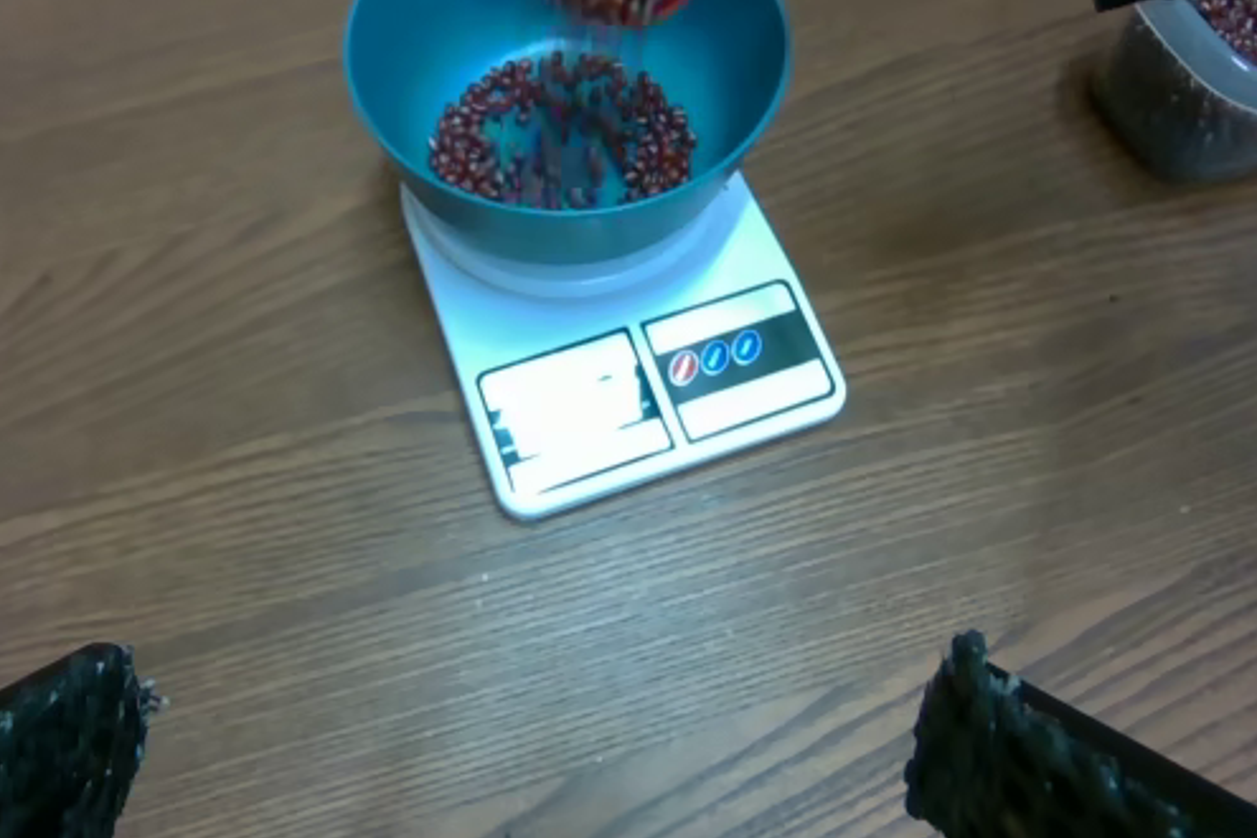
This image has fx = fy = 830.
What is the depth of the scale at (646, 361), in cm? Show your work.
True size ≈ 15.0 cm
Edges: (452, 358), (781, 251)
Size in the image = sqrt((781 - 452)^2 + (358 - 251)^2) = 346 px
Distance = focal length * true size / size in the image = 830 * 15.0 / 346 = 36.0 cm
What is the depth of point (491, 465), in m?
0.33
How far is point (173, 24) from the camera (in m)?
0.46
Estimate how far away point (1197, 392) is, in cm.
35.6
